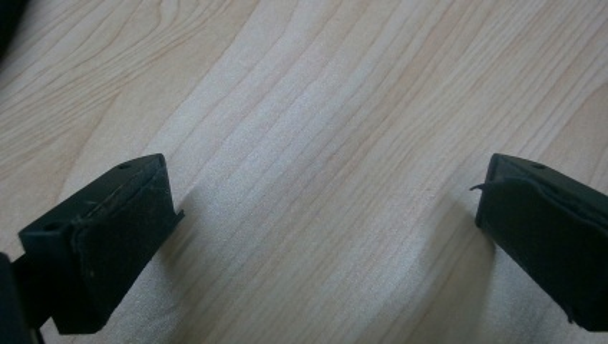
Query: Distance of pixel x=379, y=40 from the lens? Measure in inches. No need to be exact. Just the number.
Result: 5
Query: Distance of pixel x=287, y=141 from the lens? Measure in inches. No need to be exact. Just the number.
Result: 4
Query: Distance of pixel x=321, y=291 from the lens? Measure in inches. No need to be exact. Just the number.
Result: 3
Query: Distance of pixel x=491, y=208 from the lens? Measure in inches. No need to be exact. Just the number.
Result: 3
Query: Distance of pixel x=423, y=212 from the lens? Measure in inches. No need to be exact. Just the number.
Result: 4
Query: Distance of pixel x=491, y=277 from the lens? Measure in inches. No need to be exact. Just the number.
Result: 4
